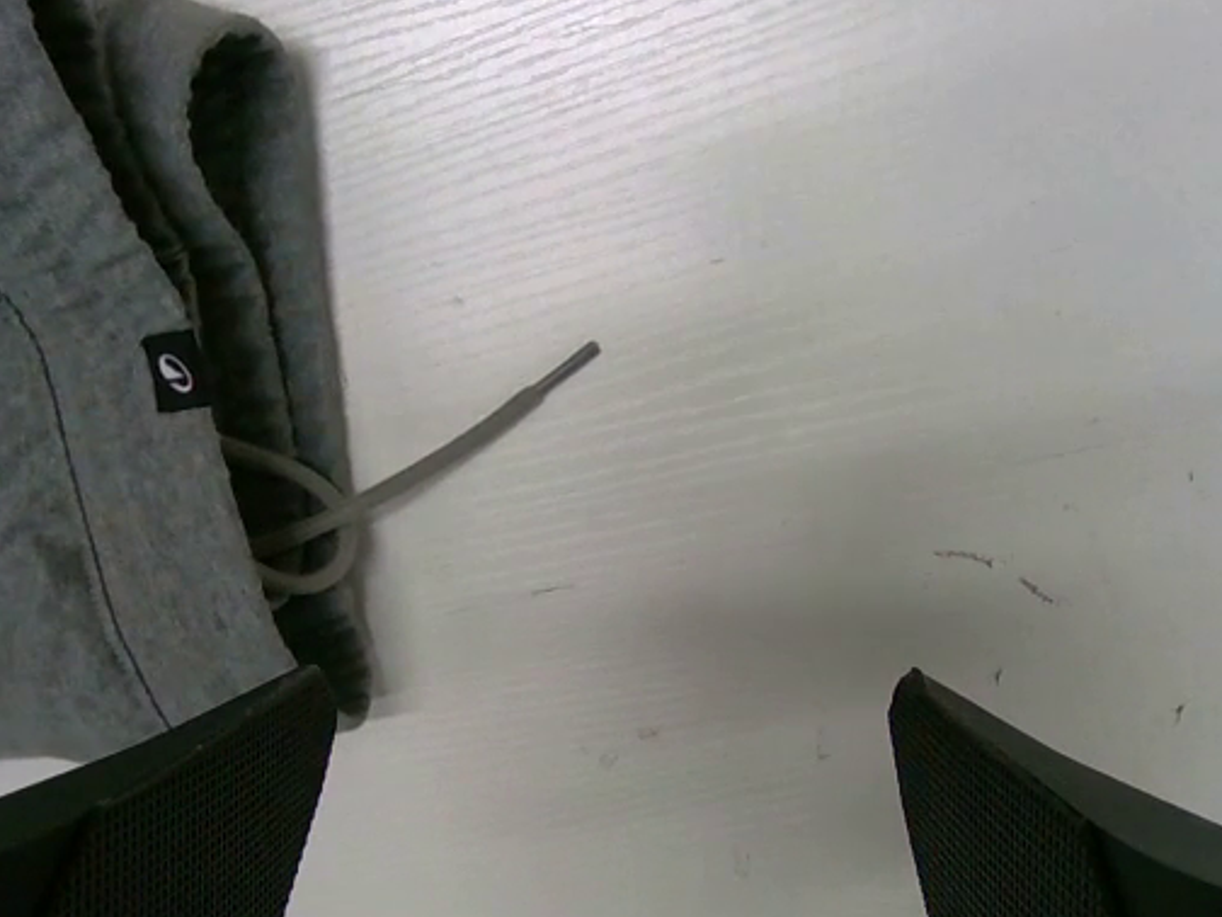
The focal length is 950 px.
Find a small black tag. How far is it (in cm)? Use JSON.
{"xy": [180, 377], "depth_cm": 23.9}
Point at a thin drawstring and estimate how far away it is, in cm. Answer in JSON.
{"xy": [343, 510], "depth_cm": 25.9}
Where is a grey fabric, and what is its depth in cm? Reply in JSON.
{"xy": [69, 605], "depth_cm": 27.2}
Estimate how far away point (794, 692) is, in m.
0.271
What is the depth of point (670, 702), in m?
0.276
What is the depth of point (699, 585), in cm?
26.2
